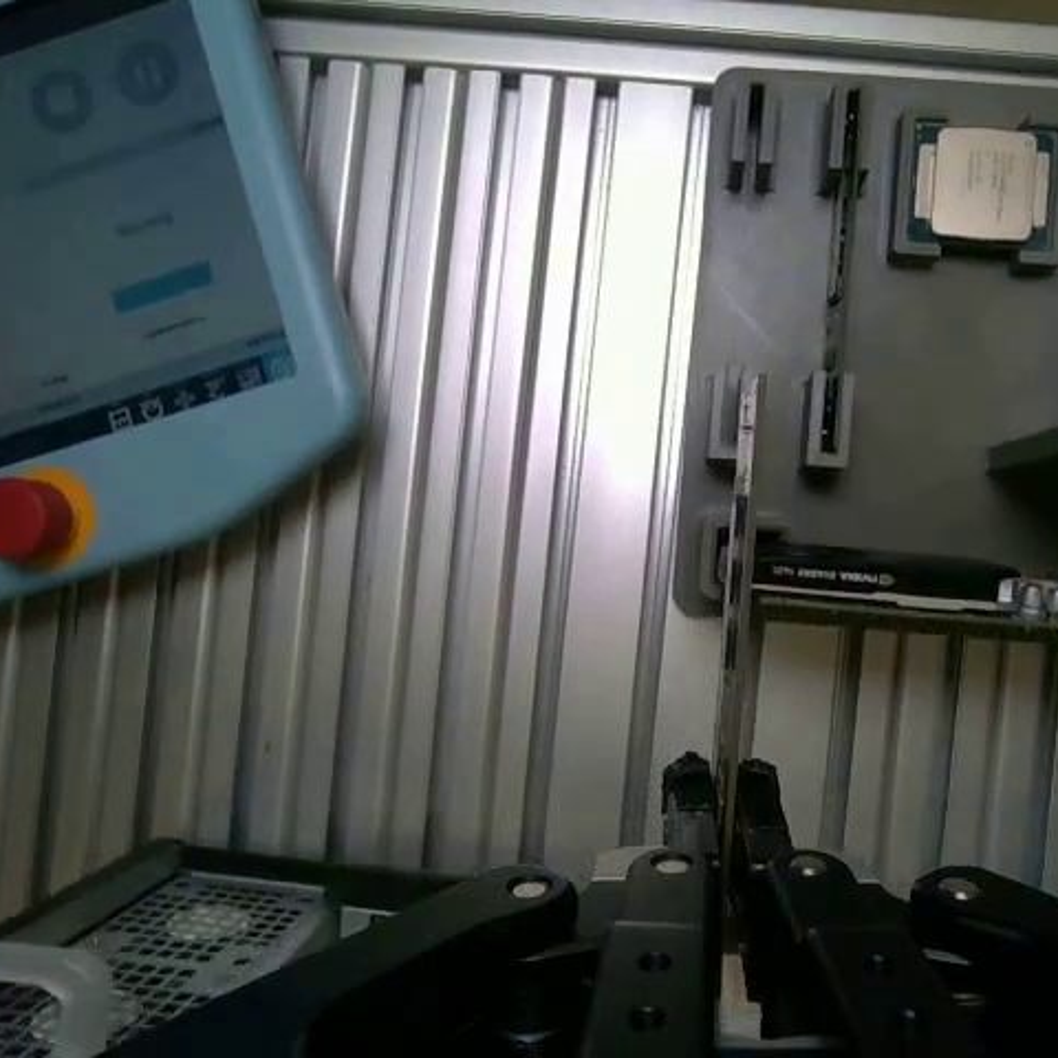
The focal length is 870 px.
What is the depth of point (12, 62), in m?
0.320
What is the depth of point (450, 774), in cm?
34.4
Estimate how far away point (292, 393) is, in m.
0.311
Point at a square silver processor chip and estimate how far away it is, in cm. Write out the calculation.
Position in the image: (981, 181)
Edges: (918, 181), (1048, 188)
Apparent size = sqrt((1048 - 918)**2 + (188 - 181)**2) = 130 px
Physical size ~ 4.8 cm
Depth = focal length * physical size / apparent size = 870 * 4.8 / 130 = 32.1 cm
